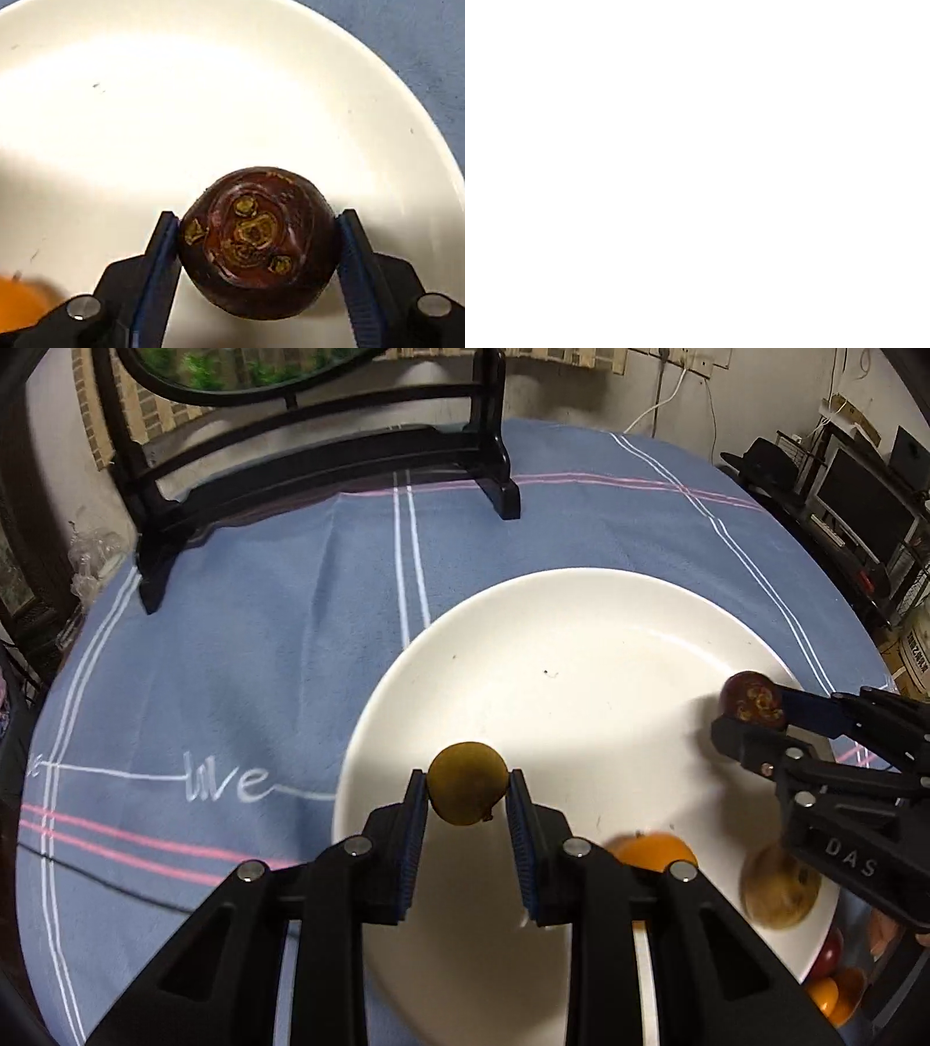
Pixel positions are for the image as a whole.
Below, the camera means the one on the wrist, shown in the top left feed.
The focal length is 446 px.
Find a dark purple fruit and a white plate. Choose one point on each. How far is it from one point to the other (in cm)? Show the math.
Dark purple fruit: at (258, 243), depth ~ 10.3 cm
White plate: at (159, 51), depth ~ 18.5 cm
Difference across the image ~ 7.1 cm
Depth difference = 18.5 - 10.3 = 8.2 cm
Distance = sqrt(difference across the image**2 + depth difference**2) = sqrt(7.1**2 + 8.2**2) = 10.8 cm
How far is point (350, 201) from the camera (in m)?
0.149
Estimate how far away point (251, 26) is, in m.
0.174
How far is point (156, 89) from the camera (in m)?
0.181
